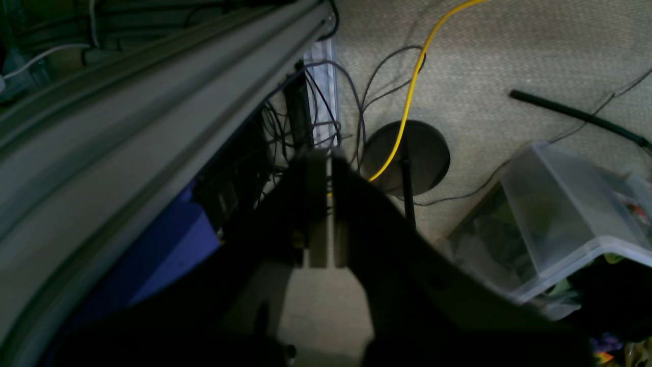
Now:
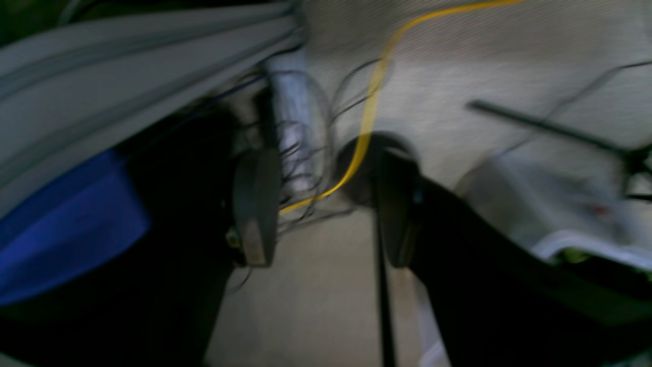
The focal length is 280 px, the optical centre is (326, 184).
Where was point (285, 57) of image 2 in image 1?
[317, 45]
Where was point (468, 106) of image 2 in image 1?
[507, 96]
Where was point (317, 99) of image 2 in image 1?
[346, 87]
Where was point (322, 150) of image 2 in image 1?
[348, 138]
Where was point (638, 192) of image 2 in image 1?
out of view
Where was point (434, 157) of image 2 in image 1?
[469, 147]
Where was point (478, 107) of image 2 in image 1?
[517, 98]
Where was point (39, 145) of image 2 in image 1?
[133, 194]
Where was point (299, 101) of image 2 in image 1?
[329, 89]
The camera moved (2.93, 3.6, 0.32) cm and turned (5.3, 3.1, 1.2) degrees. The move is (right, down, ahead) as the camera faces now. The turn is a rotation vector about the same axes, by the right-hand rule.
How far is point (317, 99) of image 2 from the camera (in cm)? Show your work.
In image 1: (346, 87)
Lens distortion: small
With the camera's turn undone = (346, 87) rotated by (-5.3, -3.1, -1.2) degrees = (329, 115)
Shift in y = 115 − 99 = 16 px
Pixels from centre = 115 − 184 = -69 px
Depth = (focal length × move down − pixels from centre × move ahead) / shift = (280 × 3.6 − (-69) × 0.32) / 16 = (1008 − (-22.08)) / 16 = 1030.08 / 16 = 64.4 cm
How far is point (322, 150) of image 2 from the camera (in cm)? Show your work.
In image 1: (348, 138)
Lens distortion: small
With the camera's turn undone = (348, 138) rotated by (-5.3, -3.1, -1.2) degrees = (332, 164)
Shift in y = 164 − 150 = 14 px
Pixels from centre = 164 − 184 = -20 px
Depth = (focal length × move down − pixels from centre × move ahead) / shift = (280 × 3.6 − (-20) × 0.32) / 14 = (1008 − (-6.4)) / 14 = 1014.4 / 14 = 72.5 cm
